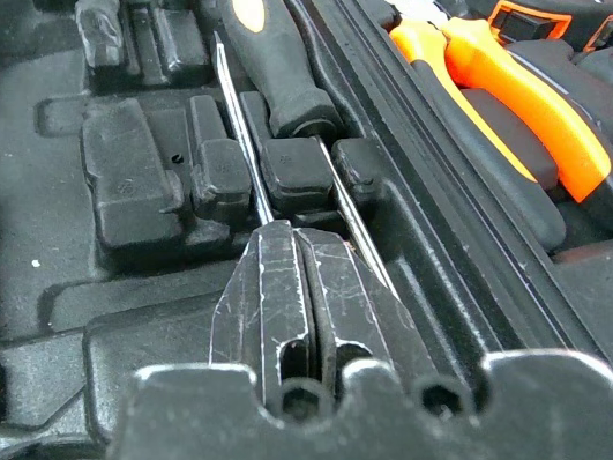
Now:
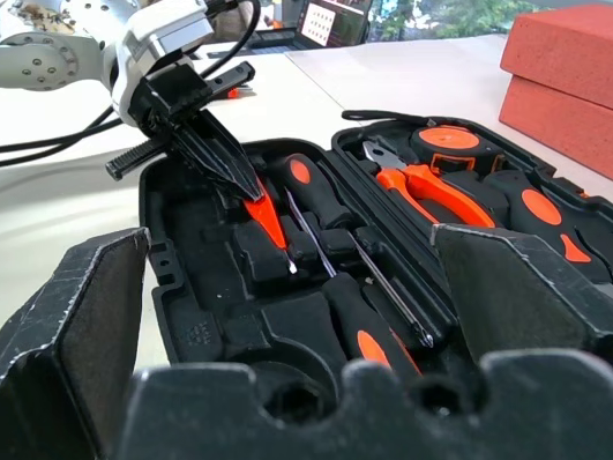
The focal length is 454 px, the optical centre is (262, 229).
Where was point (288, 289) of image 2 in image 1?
[180, 262]
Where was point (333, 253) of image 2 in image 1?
[283, 195]
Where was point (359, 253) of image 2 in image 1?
[338, 198]
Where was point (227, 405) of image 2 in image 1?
on the gripper
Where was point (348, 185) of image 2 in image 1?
[335, 45]
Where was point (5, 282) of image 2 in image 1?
out of view
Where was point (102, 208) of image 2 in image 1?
out of view
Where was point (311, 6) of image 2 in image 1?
out of view
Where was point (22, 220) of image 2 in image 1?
out of view
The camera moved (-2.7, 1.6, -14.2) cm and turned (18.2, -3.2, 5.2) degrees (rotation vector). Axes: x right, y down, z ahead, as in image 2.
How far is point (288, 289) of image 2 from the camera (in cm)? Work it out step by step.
Same point in image 1: (180, 262)
Lens distortion: small
With the camera's turn undone = (180, 262) rotated by (-18.2, 3.2, -5.2) degrees = (211, 422)
Shift in y = 422 - 289 = 133 px
Pixels from centre = 422 - 229 = 193 px
Depth = (focal length * move down - pixels from centre * move ahead) / shift = (454 * 1.6 - 193 * (-14.2)) / 133 = (726.4 - (-2740.6)) / 133 = 3467 / 133 = 26.1 cm
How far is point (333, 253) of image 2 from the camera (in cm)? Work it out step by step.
Same point in image 1: (283, 195)
Lens distortion: small
With the camera's turn undone = (283, 195) rotated by (-18.2, 3.2, -5.2) degrees = (313, 338)
Shift in y = 338 - 253 = 85 px
Pixels from centre = 338 - 229 = 109 px
Depth = (focal length * move down - pixels from centre * move ahead) / shift = (454 * 1.6 - 109 * (-14.2)) / 85 = (726.4 - (-1547.8)) / 85 = 2274.2 / 85 = 26.8 cm
